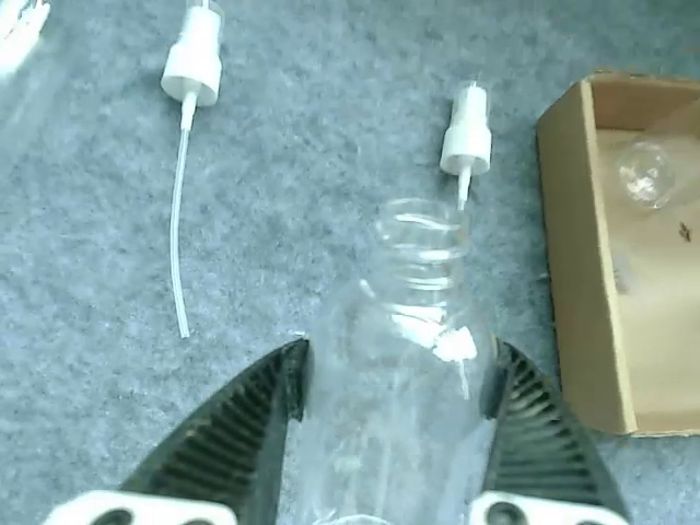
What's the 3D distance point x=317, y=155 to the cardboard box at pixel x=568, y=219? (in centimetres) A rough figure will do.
It's about 12 cm.

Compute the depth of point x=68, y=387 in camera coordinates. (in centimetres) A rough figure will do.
19 cm from the camera.

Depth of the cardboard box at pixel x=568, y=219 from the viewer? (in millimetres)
Looks like 225 mm.

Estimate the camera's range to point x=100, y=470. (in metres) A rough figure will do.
About 0.19 m.

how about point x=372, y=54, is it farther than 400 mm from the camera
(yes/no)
No

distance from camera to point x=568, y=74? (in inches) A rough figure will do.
Close to 10 in.

